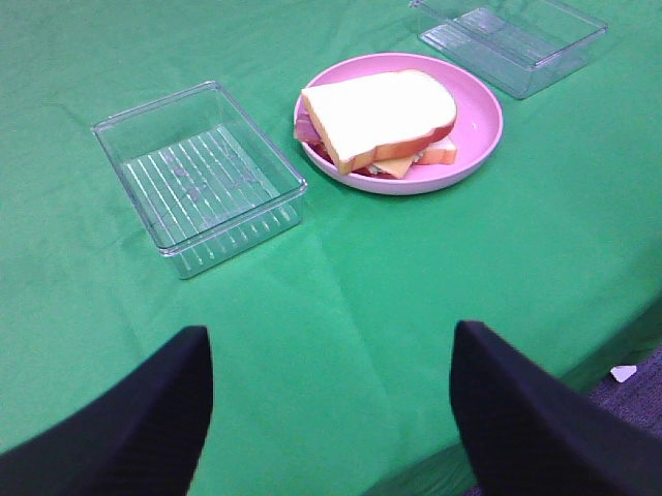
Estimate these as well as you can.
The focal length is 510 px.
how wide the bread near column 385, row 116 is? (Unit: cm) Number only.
13.8
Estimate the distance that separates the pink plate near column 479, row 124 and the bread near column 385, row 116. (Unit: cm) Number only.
11.5
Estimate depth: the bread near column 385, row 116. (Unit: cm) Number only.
48.8
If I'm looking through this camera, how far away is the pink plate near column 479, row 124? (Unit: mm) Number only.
537
